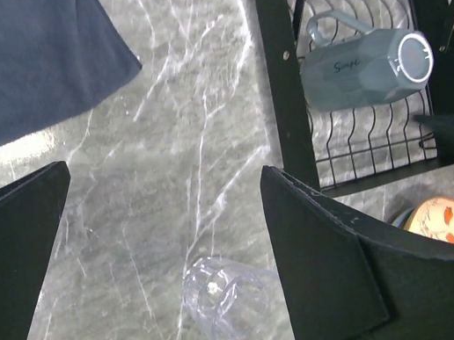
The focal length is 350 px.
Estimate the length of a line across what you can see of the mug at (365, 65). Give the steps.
True size ≈ 12.9 cm
Edge pixels: (305, 57), (429, 75)
Size in the image = √((429 - 305)² + (75 - 57)²) = 125 px
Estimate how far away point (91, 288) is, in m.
0.324
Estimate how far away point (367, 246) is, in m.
0.067
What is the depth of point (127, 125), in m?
0.352
